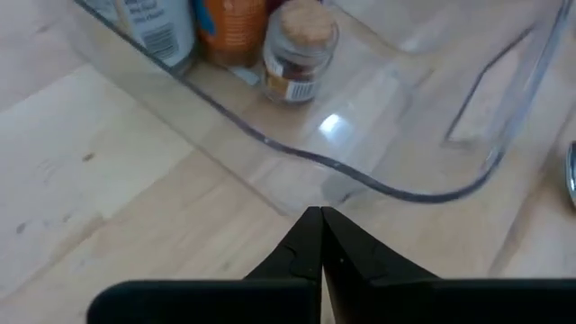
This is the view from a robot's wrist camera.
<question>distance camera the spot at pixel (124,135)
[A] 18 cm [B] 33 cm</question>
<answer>A</answer>
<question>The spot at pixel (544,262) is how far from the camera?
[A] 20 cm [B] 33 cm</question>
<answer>A</answer>
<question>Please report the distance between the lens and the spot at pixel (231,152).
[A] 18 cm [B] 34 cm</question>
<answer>A</answer>
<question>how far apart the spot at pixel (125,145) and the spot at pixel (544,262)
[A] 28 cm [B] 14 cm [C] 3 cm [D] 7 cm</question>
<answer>A</answer>
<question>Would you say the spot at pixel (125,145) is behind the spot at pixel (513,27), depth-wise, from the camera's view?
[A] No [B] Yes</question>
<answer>A</answer>
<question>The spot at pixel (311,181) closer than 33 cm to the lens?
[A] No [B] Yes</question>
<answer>B</answer>
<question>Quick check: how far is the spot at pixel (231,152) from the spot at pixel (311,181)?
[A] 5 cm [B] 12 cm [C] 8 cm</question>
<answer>A</answer>
